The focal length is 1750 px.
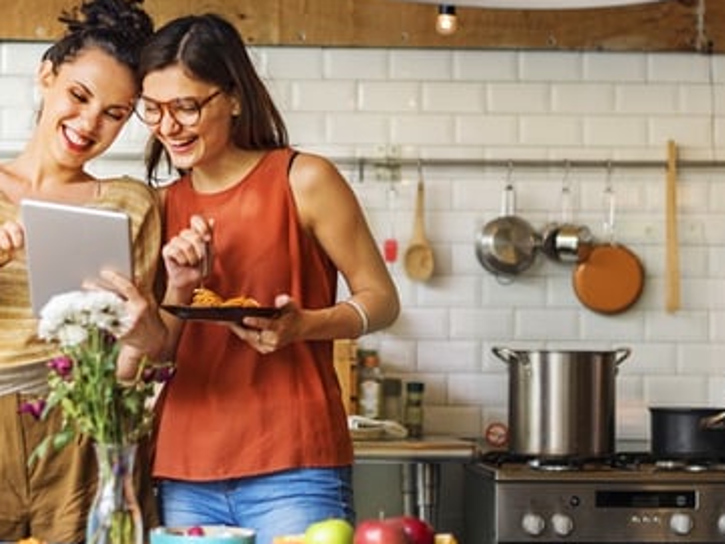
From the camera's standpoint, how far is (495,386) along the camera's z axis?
5.97m

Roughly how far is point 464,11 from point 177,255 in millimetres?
3232

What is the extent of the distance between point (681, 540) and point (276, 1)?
2.31 m

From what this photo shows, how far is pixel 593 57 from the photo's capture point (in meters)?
6.08

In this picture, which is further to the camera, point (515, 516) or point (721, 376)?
point (721, 376)

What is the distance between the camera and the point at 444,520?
583 cm

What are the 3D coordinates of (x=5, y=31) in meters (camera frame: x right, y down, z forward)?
(-1.22, -0.82, 5.95)

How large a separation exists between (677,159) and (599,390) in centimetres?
112

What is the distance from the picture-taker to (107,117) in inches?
128

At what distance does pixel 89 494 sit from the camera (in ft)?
10.4

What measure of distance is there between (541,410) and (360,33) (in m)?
1.53

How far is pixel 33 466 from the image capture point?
3165 millimetres

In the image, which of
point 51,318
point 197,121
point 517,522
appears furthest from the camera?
point 517,522

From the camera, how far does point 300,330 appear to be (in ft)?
9.81

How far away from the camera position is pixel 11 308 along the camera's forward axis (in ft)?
10.5

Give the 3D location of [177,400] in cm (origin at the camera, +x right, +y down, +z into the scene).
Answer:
(-33, 23, 311)

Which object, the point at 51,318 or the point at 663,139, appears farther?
the point at 663,139

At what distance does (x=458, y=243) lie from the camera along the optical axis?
602cm

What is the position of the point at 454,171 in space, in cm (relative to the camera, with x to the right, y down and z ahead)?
(32, -34, 602)

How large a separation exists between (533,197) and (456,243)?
307 mm

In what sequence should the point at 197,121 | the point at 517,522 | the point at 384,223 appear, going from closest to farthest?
1. the point at 197,121
2. the point at 517,522
3. the point at 384,223

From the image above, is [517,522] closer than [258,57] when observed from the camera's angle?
Yes

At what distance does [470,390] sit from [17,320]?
2.95 metres
